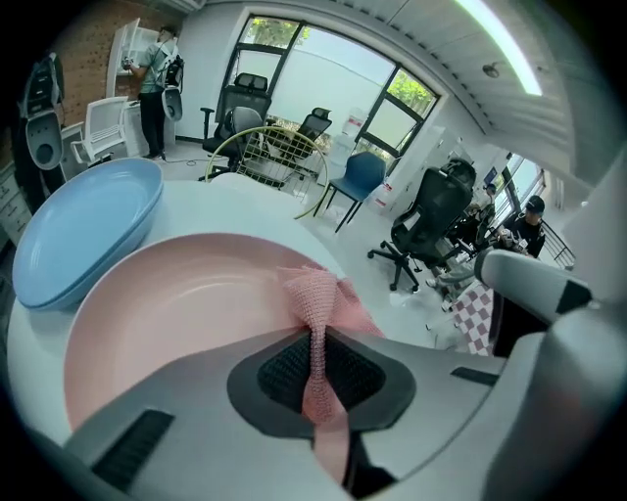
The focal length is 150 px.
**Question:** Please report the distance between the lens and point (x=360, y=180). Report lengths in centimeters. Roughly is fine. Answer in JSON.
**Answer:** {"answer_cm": 145}

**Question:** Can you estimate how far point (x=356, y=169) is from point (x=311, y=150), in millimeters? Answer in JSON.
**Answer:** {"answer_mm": 841}

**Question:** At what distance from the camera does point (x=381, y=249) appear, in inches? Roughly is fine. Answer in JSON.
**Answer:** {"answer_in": 66}

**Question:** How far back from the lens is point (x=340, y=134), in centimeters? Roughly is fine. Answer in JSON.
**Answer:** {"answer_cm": 174}

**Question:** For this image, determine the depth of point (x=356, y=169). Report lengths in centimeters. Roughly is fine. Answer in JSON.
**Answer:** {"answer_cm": 142}

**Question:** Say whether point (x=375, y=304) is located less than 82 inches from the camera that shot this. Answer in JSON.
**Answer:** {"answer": true}

